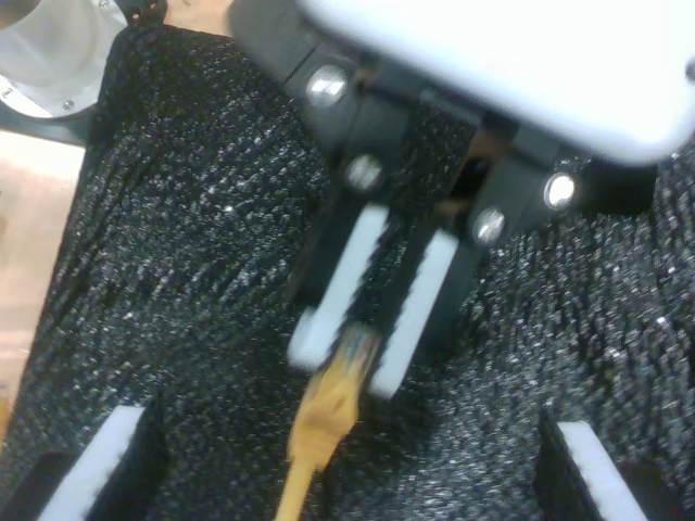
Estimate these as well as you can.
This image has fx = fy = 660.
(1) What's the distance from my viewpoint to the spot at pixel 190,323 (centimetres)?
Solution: 44.7 centimetres
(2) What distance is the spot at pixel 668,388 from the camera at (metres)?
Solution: 0.415 metres
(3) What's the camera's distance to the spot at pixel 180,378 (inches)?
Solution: 17.4 inches
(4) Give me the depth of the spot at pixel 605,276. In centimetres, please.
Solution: 41.8 centimetres
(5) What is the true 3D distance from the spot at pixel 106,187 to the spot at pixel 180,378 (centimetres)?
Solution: 14.3 centimetres
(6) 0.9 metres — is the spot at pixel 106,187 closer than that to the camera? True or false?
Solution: true
